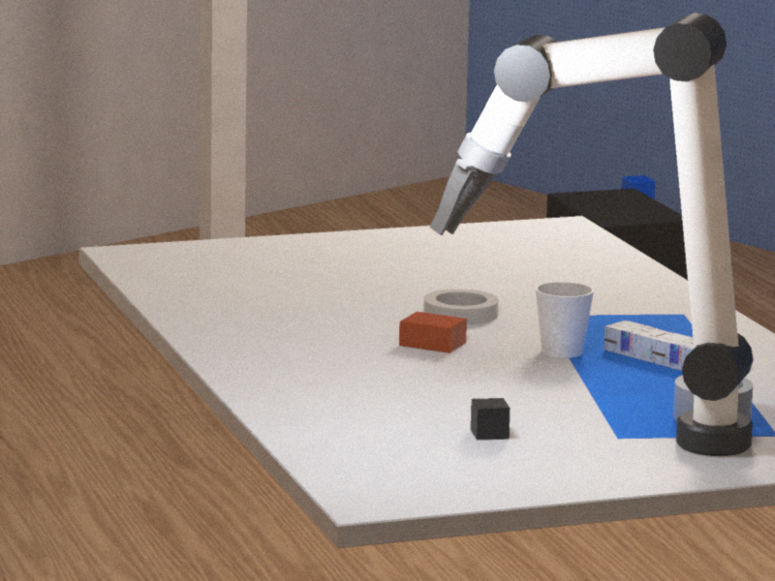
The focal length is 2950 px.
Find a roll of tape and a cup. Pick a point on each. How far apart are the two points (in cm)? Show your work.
Roll of tape: at (463, 304), depth ≈ 435.6 cm
Cup: at (563, 317), depth ≈ 409.2 cm
Gap in the image plane ≈ 13.3 cm
Depth gap = 435.6 - 409.2 = 26.4 cm
Distance = √(gap in the image plane² + depth gap²) = √(13.3² + 26.4²) = 29.6 cm
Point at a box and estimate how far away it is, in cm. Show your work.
Location: (432, 332)
Edges: (399, 327), (466, 337)
Apparent span = √((466 - 399)² + (337 - 327)²) = 68 px
Physical span ≈ 9.7 cm
Depth = focal length · physical span / apparent span = 2950 · 9.7 / 68 = 420.8 cm
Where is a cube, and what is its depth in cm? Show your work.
Location: (490, 418)
Edges: (490, 398), (490, 439)
Apparent span = 439 - 398 = 41 px
Physical span ≈ 5.3 cm
Depth = focal length · physical span / apparent span = 2950 · 5.3 / 41 = 381.3 cm
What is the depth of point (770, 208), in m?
7.75
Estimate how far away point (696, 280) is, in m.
3.68
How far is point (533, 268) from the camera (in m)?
4.58
